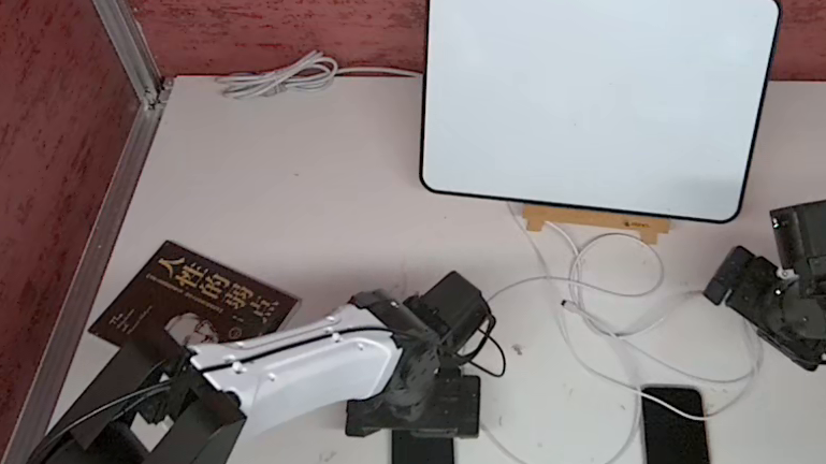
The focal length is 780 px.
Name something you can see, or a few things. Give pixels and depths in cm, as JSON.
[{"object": "wooden board stand", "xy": [649, 227], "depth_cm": 101.1}, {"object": "white board black frame", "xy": [640, 98], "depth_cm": 96.7}, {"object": "coiled white cable at back", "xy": [240, 85], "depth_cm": 119.5}]
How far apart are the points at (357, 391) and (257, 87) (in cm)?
70.1
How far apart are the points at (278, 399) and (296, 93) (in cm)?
76.4
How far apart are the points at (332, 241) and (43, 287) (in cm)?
36.6
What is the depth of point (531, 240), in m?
1.046
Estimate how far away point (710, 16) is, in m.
0.912
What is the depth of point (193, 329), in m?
0.945
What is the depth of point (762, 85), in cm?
93.7
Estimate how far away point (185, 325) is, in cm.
95.1
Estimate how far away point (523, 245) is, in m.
1.044
